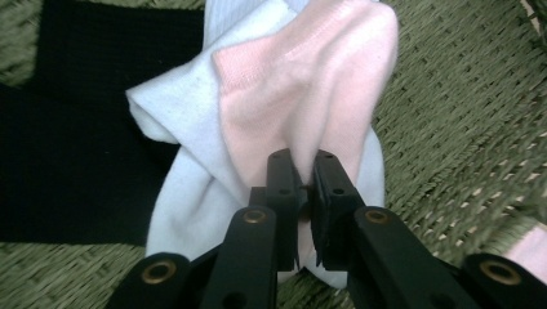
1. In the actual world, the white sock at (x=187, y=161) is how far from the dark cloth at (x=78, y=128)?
The Euclidean distance from the white sock at (x=187, y=161) to the dark cloth at (x=78, y=128) measures 0.049 m.
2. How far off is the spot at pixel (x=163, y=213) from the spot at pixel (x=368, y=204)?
The straight-line distance between the spot at pixel (x=368, y=204) and the spot at pixel (x=163, y=213) is 0.097 m.
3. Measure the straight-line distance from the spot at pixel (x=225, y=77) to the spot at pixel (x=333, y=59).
The distance separating the spot at pixel (x=225, y=77) and the spot at pixel (x=333, y=59) is roughly 0.041 m.
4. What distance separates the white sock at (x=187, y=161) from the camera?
In this image, the depth of the white sock at (x=187, y=161) is roughly 0.130 m.
